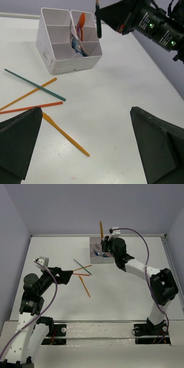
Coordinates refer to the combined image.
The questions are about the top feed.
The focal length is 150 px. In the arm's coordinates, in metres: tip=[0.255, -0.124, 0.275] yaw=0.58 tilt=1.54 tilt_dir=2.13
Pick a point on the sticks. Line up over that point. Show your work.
Sticks: at (34, 85)
Where the gripper would land: (41, 164)
Gap right in the image ≈ -0.061 m
Gap up in the image ≈ 0.205 m
Image right, in the arm's axes = (cos(yaw), sin(yaw)) = (cos(0.58), sin(0.58)) = (0.836, 0.548)
Image up, in the arm's axes = (-sin(yaw), cos(yaw)) = (-0.548, 0.836)
Move = gap right × image right + gap up × image up = -0.061 × (0.836, 0.548) + 0.205 × (-0.548, 0.836) = (-0.163, 0.138) m
Goal = tip + move = (0.255, -0.124) + (-0.163, 0.138) = (0.092, 0.014) m
Distance to move = √((-0.163)² + 0.138²) = 0.214 m
Lined up before the move (within 0.02 m)? 0.214 ≥ 0.02, so no
